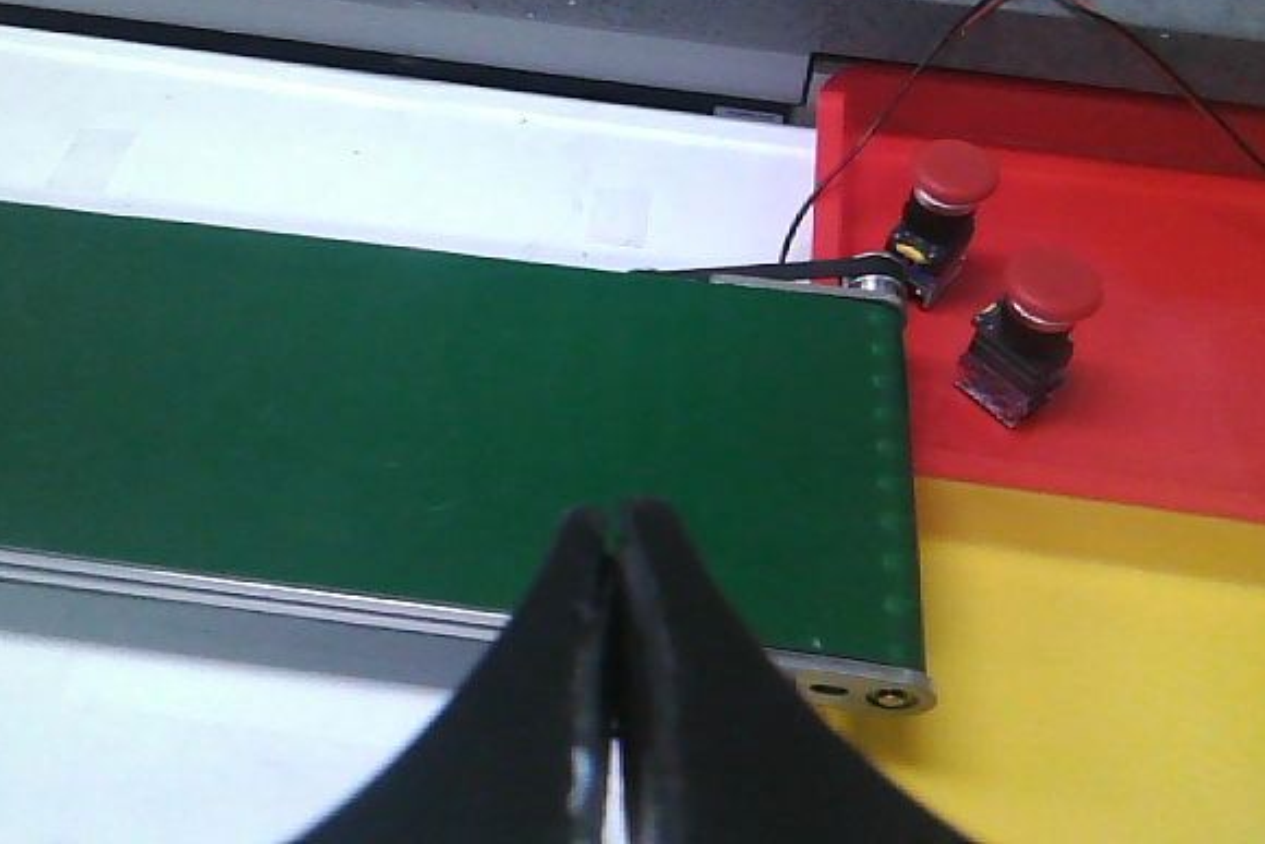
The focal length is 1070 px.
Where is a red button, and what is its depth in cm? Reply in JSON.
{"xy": [1058, 288], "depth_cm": 42.3}
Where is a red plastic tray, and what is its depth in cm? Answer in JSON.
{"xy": [1183, 408], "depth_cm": 48.1}
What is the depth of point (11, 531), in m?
0.355
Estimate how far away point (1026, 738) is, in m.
0.387
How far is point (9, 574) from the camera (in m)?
0.354
